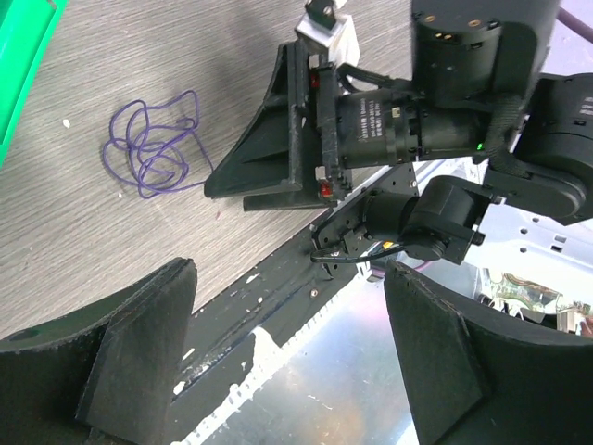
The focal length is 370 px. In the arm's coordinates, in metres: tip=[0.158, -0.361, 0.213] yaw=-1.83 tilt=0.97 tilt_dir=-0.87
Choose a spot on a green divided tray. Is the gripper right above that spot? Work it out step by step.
Green divided tray: at (28, 20)
Going straight down, the gripper lands at: (137, 221)
Offset right in the image ≈ -0.067 m
Offset up in the image ≈ 0.124 m
Image right, in the arm's axes = (cos(yaw), sin(yaw)) = (cos(-1.83), sin(-1.83)) = (-0.256, -0.967)
Image up, in the arm's axes = (-sin(yaw), cos(yaw)) = (0.967, -0.256)
Move = offset right × image right + offset up × image up = -0.067 × (-0.256, -0.967) + 0.124 × (0.967, -0.256) = (0.137, 0.033) m
Target = tip + move = (0.158, -0.361) + (0.137, 0.033) = (0.295, -0.328) m
Distance to move = √(0.137² + 0.033²) = 0.141 m
Lined up (within 0.02 m)? 0.141 ≥ 0.02, so no
